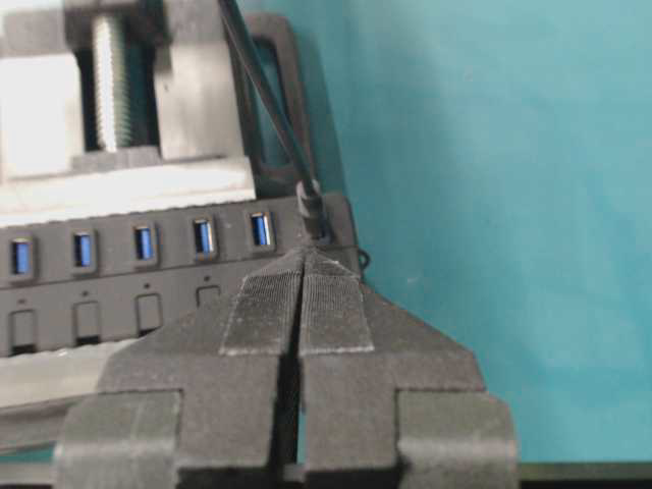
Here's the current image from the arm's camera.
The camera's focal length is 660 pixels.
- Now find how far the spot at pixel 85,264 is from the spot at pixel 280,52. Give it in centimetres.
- 14.7 centimetres
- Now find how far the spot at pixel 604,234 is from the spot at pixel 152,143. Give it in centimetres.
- 21.4 centimetres
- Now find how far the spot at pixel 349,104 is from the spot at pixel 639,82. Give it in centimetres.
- 15.1 centimetres
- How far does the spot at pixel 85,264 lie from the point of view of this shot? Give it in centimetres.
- 23.1 centimetres
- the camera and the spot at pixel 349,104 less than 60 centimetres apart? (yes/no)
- yes
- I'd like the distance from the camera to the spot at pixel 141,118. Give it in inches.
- 11.7 inches
